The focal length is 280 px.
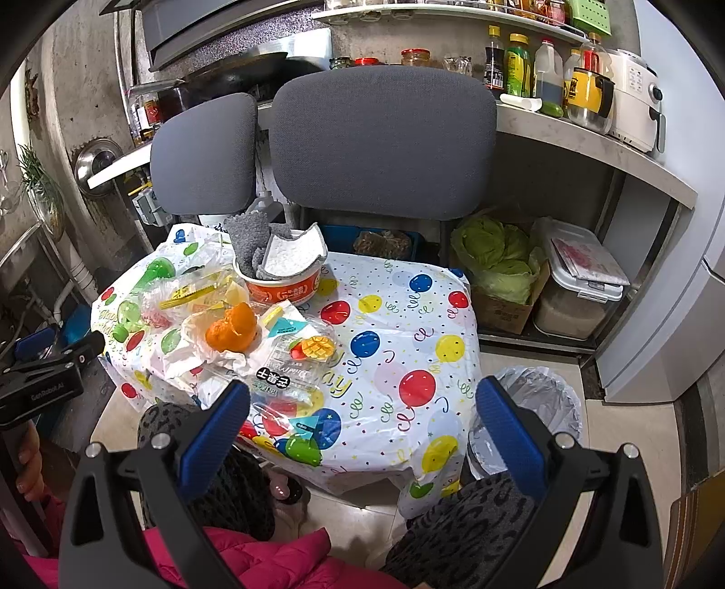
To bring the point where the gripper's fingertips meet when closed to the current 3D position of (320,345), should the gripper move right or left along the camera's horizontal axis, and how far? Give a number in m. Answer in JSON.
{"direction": "left", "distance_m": 0.051}

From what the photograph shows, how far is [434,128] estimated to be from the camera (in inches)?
14.31

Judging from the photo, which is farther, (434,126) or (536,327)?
(536,327)

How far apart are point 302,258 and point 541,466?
0.410 m

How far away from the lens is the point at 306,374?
311 mm

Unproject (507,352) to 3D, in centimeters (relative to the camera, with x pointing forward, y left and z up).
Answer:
(85.1, -49.6, -15.7)

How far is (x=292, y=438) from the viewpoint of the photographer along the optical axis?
29.1 centimetres

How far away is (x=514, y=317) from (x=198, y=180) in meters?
0.913

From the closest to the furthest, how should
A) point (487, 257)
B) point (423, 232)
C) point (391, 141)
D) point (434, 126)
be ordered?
point (434, 126) → point (391, 141) → point (487, 257) → point (423, 232)

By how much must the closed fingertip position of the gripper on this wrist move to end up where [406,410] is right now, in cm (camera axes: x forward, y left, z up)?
(16.5, -4.9, -8.0)

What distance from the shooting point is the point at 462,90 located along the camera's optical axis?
319 mm

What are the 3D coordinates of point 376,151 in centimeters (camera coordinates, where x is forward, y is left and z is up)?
(41.4, -2.5, 25.6)

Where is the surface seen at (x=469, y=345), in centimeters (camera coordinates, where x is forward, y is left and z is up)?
(35.1, -14.3, -5.3)

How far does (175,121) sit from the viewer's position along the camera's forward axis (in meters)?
0.476

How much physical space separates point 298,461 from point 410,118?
1.683 feet

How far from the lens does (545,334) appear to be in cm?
76.1

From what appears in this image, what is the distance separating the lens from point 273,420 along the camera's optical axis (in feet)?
0.988

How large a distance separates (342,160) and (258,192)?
0.794 metres

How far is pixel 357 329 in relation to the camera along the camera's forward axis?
394mm

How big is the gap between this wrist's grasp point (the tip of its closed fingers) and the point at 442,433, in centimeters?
19.6

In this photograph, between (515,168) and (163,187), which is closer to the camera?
(163,187)

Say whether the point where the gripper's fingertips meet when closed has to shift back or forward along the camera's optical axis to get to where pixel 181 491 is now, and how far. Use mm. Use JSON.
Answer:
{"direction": "back", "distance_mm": 76}

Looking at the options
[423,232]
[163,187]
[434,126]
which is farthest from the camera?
[423,232]

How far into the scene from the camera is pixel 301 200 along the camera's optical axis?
1.683ft

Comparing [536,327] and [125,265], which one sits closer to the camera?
[536,327]

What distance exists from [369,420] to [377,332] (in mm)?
131

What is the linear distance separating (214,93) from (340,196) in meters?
0.594
